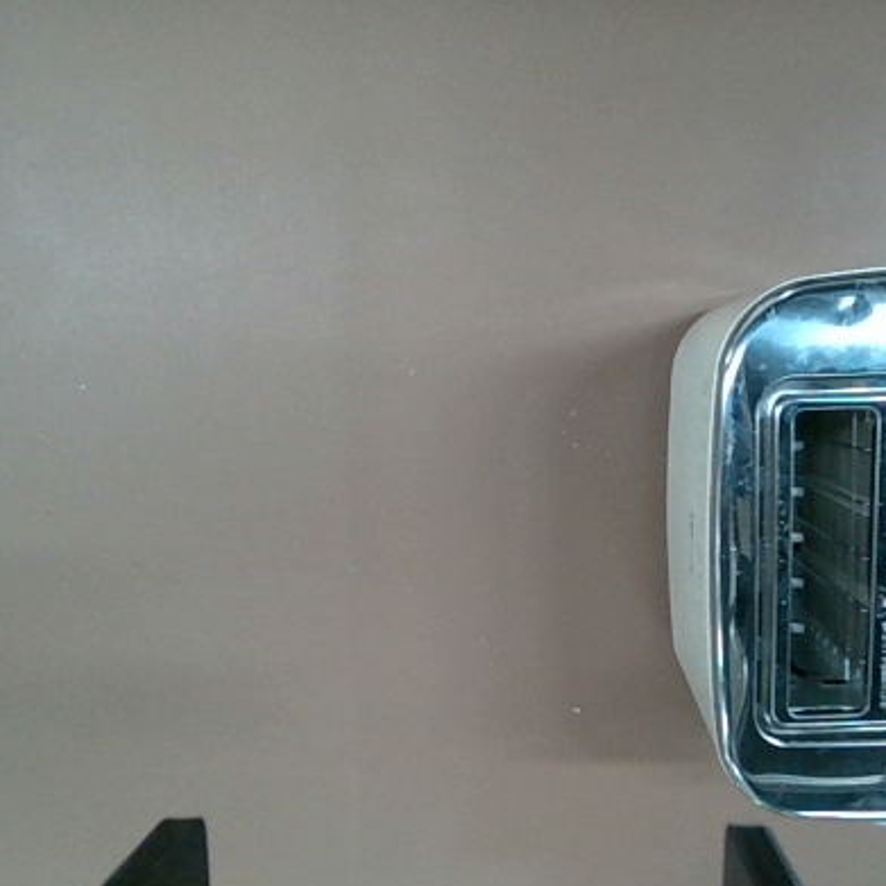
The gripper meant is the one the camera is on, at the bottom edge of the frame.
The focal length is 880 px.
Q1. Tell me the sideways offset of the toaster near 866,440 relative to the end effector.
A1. 161 millimeters to the right

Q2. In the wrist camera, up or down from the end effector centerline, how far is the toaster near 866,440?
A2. 70 millimeters up

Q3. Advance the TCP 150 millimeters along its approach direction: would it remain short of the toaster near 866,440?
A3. yes

